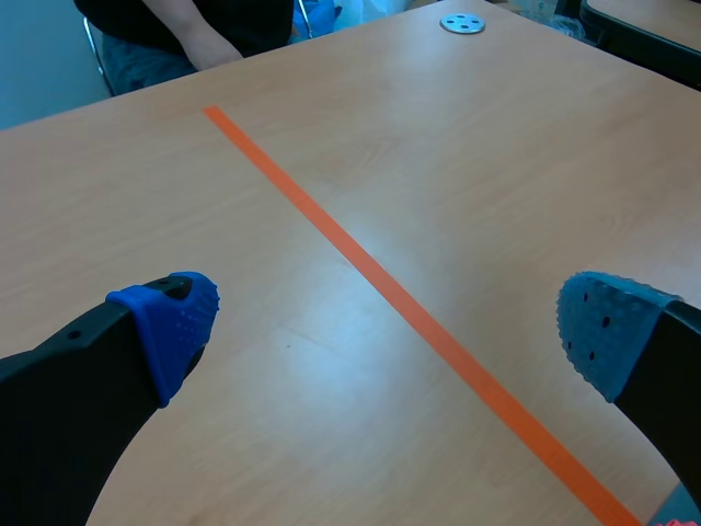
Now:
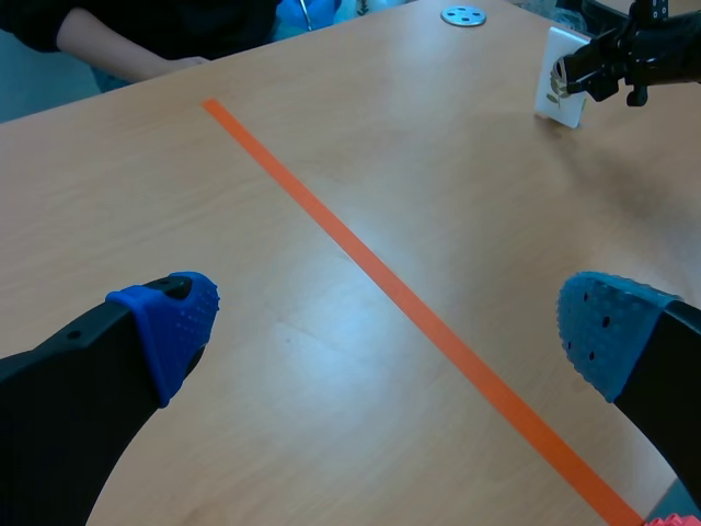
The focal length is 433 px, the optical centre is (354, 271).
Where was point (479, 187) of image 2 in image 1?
[478, 193]
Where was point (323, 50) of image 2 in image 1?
[323, 57]
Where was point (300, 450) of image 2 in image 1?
[300, 456]
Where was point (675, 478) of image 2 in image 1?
[676, 482]
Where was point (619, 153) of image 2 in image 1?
[618, 159]
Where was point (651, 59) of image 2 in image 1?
moved
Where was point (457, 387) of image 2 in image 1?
[457, 392]
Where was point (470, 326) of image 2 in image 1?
[470, 331]
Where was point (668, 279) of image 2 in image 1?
[668, 284]
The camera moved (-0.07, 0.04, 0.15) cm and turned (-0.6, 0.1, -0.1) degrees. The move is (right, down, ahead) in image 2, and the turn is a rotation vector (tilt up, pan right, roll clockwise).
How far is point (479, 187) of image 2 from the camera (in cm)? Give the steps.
Match in image 1: (478, 193)
Lens distortion: small
Corrected for the turn = (478, 193) rotated by (0.6, -0.1, 0.1) degrees = (478, 189)
Shift in y = 189 - 187 = 2 px, too small to triangulate
Estimated depth ≈ 44.1 cm
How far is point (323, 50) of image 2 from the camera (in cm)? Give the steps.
Match in image 1: (323, 57)
Lens distortion: small
Corrected for the turn = (323, 57) rotated by (0.6, -0.1, 0.1) degrees = (322, 51)
Shift in x = 322 - 323 = -1 px, too small to triangulate
Estimated depth ≈ 60.0 cm
